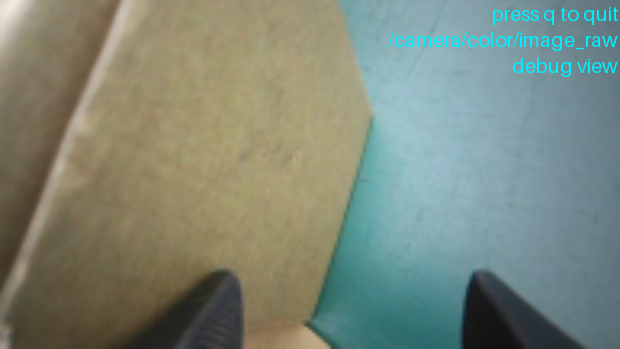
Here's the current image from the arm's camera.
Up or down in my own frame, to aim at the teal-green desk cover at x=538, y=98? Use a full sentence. For pointing at the teal-green desk cover at x=538, y=98, the required shift in the wrist image is up.
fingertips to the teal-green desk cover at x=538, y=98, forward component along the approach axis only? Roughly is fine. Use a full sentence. The teal-green desk cover at x=538, y=98 lies ahead of the gripper tips, along the gripper axis, by 139 millimetres.
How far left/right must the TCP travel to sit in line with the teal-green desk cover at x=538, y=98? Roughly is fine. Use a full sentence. The side-to-side move that centers the gripper on the teal-green desk cover at x=538, y=98 is 88 millimetres to the right.
